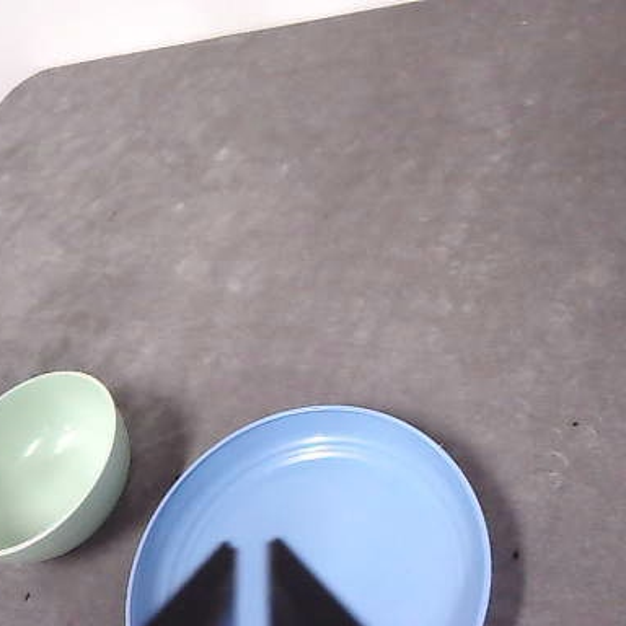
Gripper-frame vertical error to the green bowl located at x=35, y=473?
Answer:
17.9 cm down
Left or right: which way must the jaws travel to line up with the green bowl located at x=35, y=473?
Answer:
left
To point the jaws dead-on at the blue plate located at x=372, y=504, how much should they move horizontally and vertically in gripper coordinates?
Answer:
6.8 cm to the right, 13.6 cm down
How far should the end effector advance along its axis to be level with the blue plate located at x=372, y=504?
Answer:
25.3 cm
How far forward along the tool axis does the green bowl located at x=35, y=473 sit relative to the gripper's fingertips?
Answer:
37.2 cm
